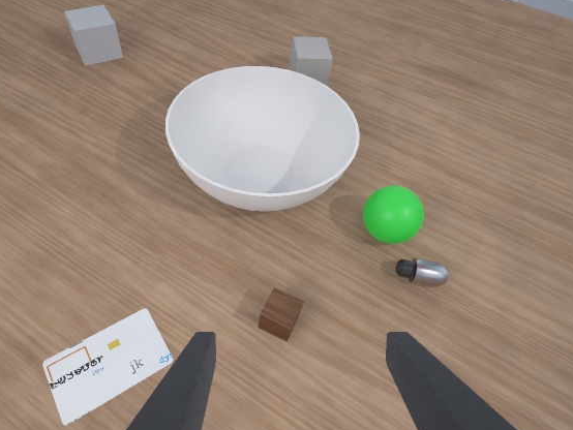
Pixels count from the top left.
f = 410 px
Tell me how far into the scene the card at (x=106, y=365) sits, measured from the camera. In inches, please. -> Roughly 12.4 in
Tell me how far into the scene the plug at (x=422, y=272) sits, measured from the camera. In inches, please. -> Roughly 14.8 in
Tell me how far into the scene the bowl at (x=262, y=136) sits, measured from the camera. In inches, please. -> Roughly 18.9 in
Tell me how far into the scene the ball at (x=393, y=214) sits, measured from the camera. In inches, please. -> Roughly 14.8 in
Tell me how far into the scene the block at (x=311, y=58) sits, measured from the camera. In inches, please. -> Roughly 19.7 in
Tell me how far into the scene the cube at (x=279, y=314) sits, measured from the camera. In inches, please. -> Roughly 12.9 in
